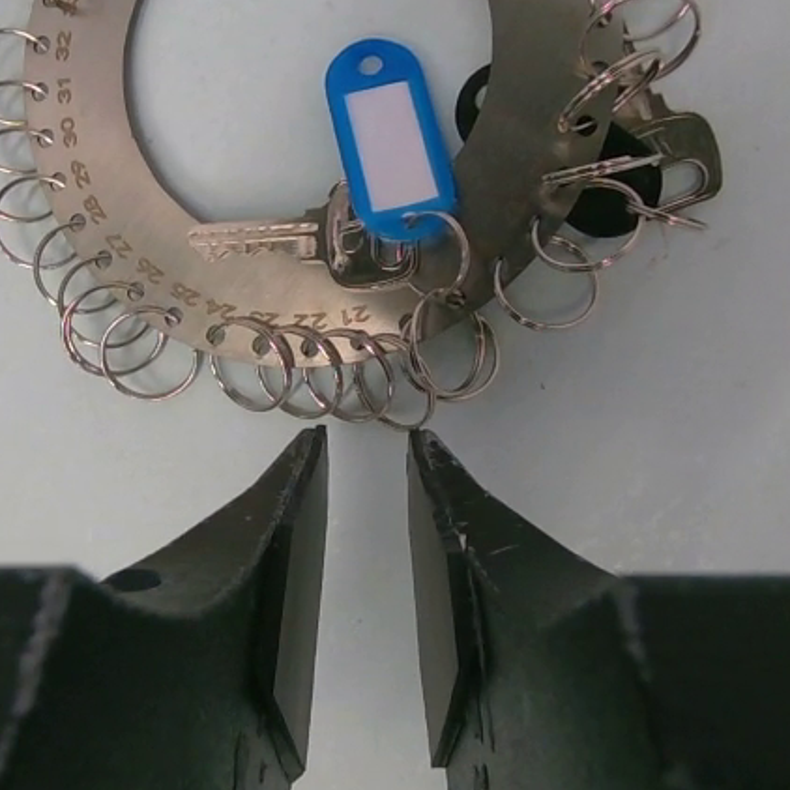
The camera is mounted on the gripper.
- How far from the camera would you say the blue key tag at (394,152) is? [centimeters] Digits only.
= 16.0
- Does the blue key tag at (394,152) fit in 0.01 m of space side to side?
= nope
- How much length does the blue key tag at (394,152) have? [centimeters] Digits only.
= 4.7
